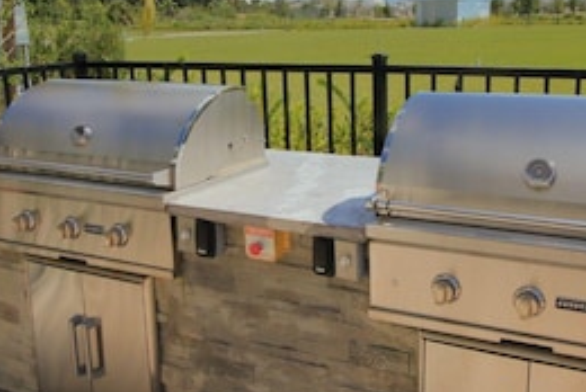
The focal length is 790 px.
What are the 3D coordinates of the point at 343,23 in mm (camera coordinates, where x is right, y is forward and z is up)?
(1982, 30115, 6605)

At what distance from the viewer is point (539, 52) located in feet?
85.1

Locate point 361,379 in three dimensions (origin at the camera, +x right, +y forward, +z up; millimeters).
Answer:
(210, 2375, -549)

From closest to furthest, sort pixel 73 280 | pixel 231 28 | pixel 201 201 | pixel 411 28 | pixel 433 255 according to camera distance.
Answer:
pixel 433 255, pixel 201 201, pixel 73 280, pixel 231 28, pixel 411 28

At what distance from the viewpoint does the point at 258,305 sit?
253 cm

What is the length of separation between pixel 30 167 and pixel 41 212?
0.52ft

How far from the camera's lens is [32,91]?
290 centimetres

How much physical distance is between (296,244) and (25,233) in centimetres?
104

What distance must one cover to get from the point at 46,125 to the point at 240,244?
0.80m

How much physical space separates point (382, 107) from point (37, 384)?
1.85 m

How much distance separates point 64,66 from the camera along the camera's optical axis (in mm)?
4262

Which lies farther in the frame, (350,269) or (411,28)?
(411,28)

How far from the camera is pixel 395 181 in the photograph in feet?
6.58

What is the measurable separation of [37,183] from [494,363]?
1607 mm

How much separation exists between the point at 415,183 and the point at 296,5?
25.5 m

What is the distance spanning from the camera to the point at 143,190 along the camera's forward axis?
2.52 metres

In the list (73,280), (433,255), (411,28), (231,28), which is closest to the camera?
(433,255)

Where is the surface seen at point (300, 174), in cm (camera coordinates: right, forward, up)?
(3, 277, 8)

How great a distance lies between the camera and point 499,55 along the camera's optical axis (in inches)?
983

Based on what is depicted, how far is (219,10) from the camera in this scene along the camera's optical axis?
2131 centimetres

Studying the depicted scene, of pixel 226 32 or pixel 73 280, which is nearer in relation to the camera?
pixel 73 280

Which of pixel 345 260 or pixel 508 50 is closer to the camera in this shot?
pixel 345 260

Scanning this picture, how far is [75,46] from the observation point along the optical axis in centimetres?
1149
